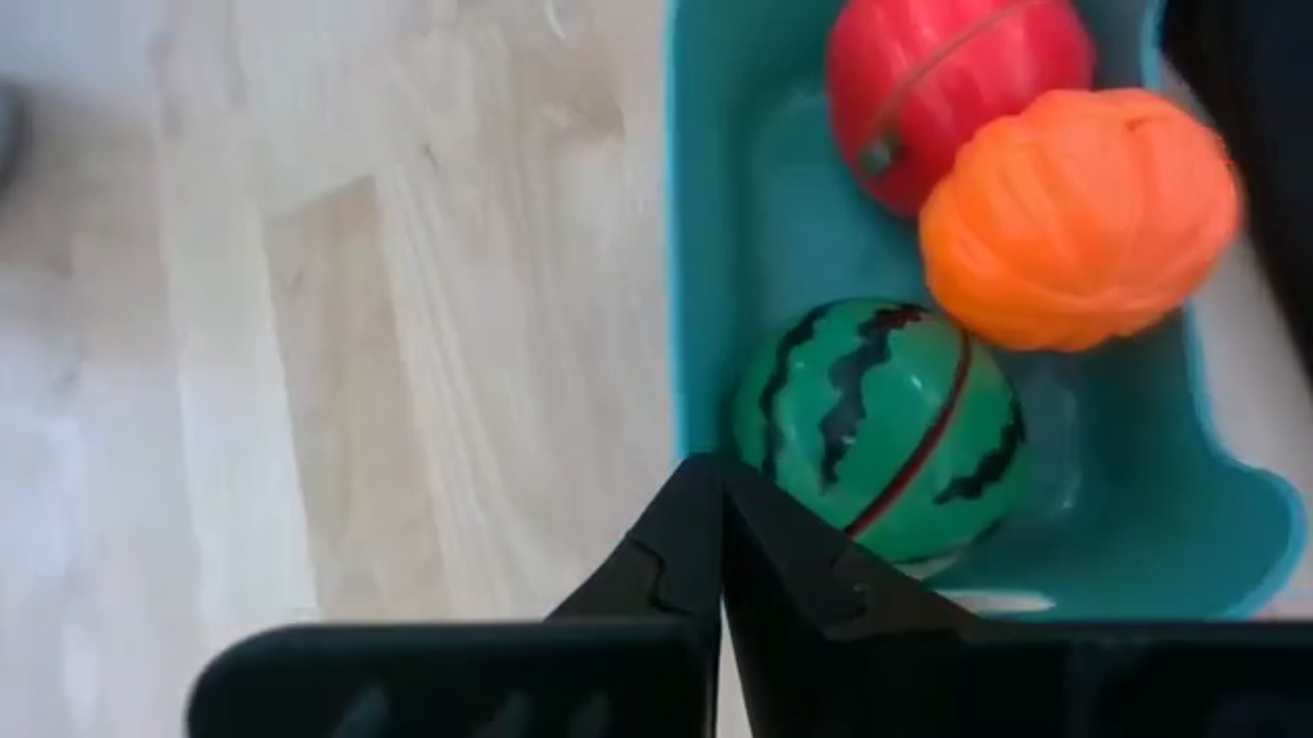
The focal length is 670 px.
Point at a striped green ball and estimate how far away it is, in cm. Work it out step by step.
Position in the image: (879, 429)
Edges: (773, 338), (1012, 511)
Apparent span = sqrt((1012 - 773)^2 + (511 - 338)^2) = 295 px
Physical span ≈ 5.9 cm
Depth = focal length * physical span / apparent span = 670 * 5.9 / 295 = 13.4 cm
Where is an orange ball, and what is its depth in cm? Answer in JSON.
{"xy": [1078, 218], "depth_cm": 10.9}
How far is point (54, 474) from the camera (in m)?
0.25
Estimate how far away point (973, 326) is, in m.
0.13
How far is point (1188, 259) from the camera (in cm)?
10.9
